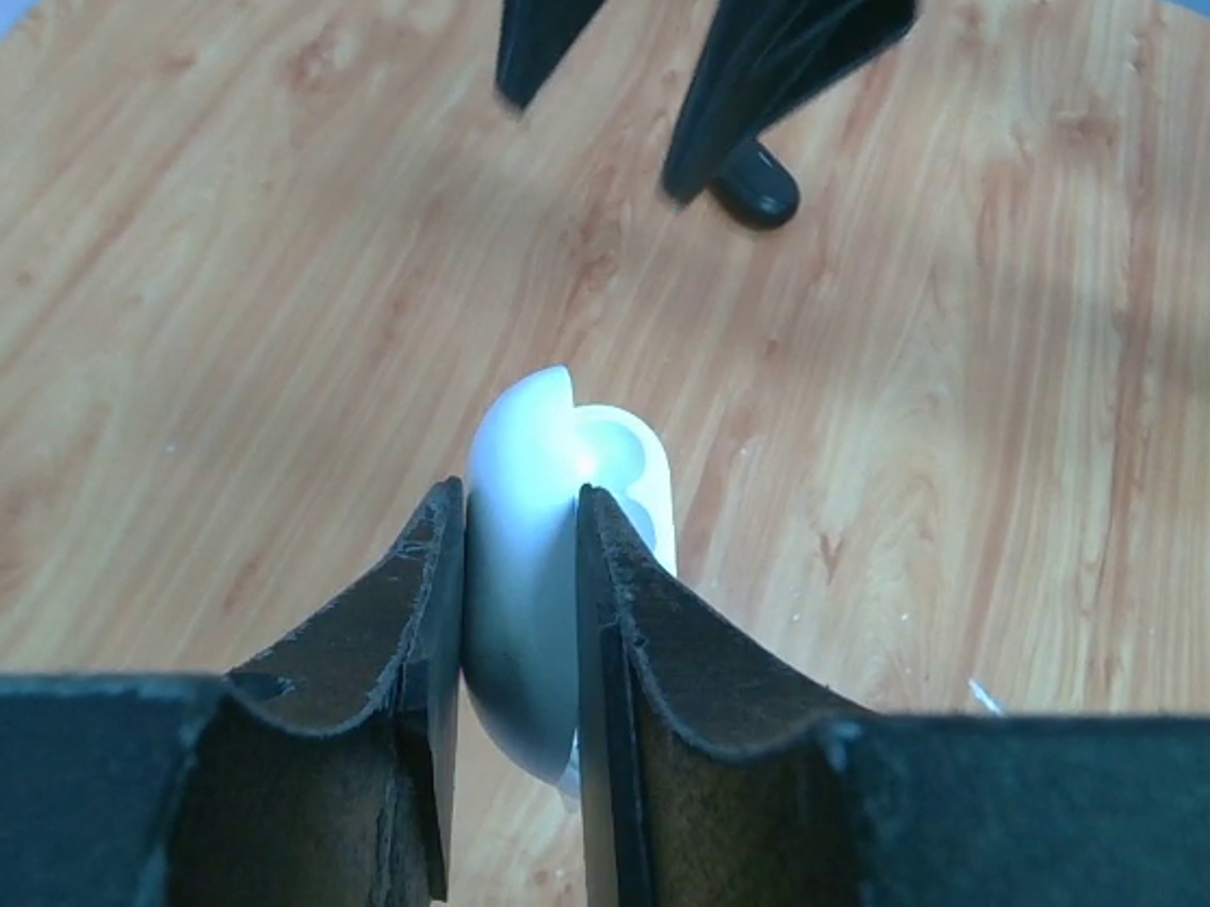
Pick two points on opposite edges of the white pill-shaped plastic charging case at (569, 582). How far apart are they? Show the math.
Real span ≈ 5.7 cm
Endpoints: (564, 790), (574, 406)
Span in the image = √((574 - 564)² + (790 - 406)²) = 384 px
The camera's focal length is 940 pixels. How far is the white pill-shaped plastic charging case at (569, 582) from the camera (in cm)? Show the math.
Depth = focal length × real span / span in the image = 940 × 5.7 / 384 = 14.0 cm
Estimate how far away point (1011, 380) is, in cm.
50.6
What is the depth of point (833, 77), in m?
0.250
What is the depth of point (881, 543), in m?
0.454
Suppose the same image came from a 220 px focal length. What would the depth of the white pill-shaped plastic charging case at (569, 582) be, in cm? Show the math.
Depth = focal length × real span / span in the image = 220 × 5.7 / 384 = 3.3 cm
